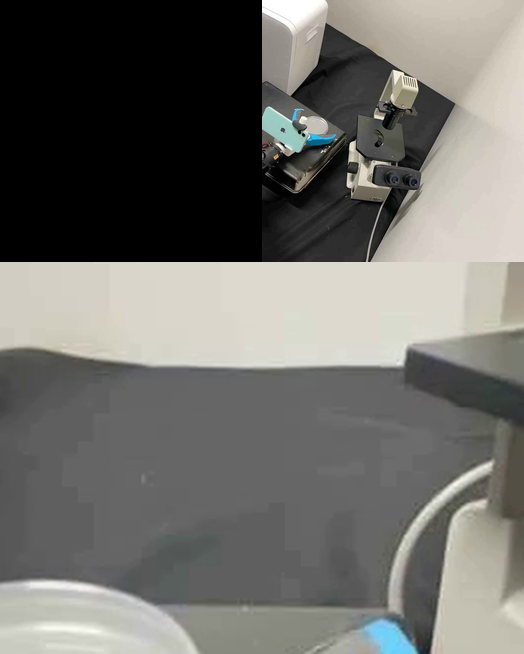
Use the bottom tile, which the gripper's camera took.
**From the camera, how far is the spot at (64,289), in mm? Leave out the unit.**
1108

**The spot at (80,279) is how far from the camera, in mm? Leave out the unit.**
1101

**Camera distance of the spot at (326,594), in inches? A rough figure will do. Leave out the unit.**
20

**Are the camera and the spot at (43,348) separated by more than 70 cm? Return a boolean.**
true

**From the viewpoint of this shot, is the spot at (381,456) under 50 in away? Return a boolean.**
true

